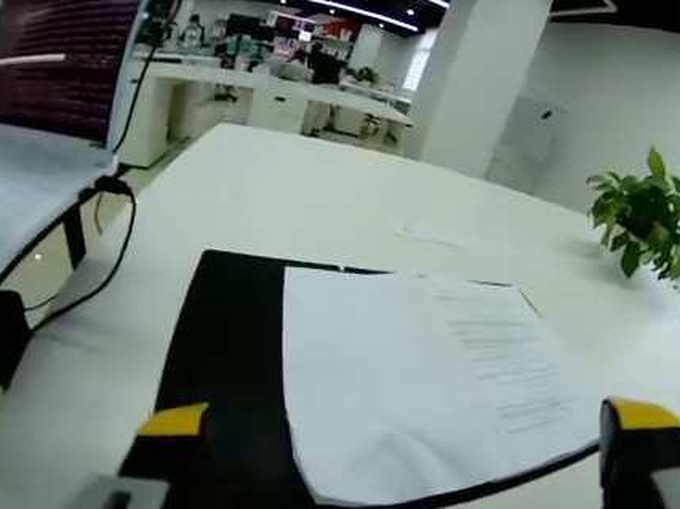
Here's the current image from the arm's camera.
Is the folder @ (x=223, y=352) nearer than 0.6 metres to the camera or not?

Yes

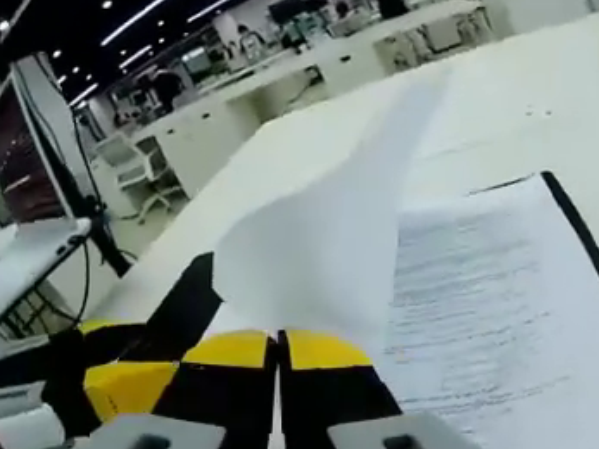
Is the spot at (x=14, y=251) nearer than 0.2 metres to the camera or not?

No

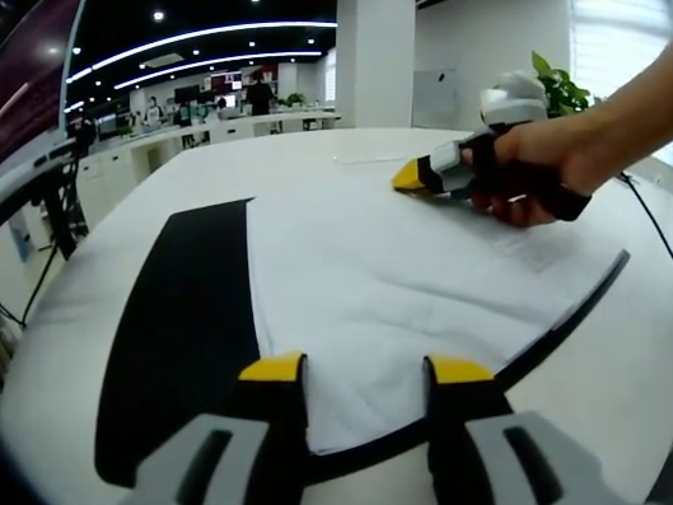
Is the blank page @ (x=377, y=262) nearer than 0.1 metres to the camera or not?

No

